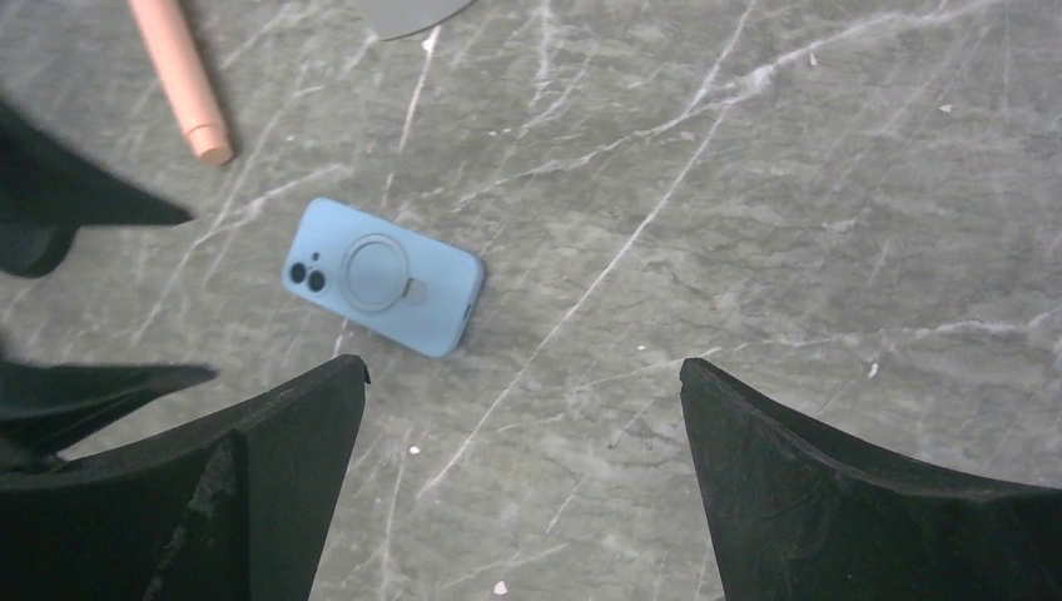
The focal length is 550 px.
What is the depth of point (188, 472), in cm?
7.5
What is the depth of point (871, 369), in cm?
30.4
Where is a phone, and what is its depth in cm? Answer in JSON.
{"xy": [381, 274], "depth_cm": 38.2}
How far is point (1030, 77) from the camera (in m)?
0.29
